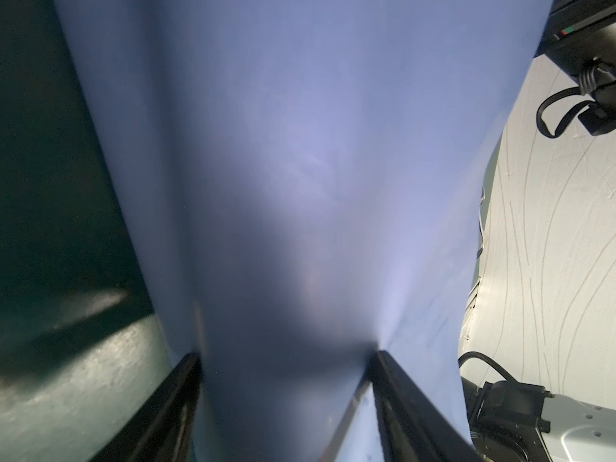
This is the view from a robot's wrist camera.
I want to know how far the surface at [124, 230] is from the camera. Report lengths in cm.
9.3 cm
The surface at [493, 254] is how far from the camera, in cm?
60.7 cm
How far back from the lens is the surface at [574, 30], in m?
0.140 m
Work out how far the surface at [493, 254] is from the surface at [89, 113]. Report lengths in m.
0.715 m
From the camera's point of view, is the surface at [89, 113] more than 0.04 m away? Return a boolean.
true
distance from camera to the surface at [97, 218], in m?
0.086 m
